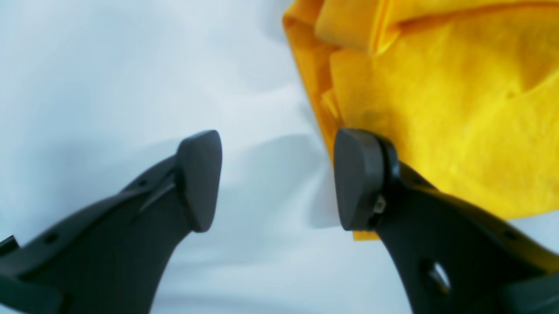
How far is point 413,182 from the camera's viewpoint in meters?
0.077

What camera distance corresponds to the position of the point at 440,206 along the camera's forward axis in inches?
2.51

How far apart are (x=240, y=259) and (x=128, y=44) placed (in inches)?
7.53

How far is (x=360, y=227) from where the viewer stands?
88 millimetres

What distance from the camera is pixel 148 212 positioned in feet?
0.231

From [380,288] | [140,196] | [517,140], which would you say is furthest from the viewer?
[380,288]

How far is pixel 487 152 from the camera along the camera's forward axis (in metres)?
0.124

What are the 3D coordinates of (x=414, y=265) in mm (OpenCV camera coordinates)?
(40, 33, 73)

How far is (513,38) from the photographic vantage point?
10.6cm

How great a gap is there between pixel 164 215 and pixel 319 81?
107 millimetres

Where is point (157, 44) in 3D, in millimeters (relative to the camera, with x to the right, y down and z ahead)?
(-91, -83, 170)

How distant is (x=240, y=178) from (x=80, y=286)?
0.128 m

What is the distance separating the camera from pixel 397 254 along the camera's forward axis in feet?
0.263

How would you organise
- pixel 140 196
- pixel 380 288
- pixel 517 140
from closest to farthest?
1. pixel 140 196
2. pixel 517 140
3. pixel 380 288

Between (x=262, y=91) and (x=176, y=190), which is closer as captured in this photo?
(x=176, y=190)

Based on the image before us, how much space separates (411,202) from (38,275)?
3.63 inches

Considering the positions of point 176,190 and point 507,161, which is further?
point 507,161

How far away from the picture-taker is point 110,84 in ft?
0.624

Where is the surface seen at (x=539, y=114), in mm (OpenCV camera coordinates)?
(124, -22, 112)

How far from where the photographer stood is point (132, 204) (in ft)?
0.217

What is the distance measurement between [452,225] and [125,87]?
226mm

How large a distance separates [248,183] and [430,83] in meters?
0.130

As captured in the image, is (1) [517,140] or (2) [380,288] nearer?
(1) [517,140]
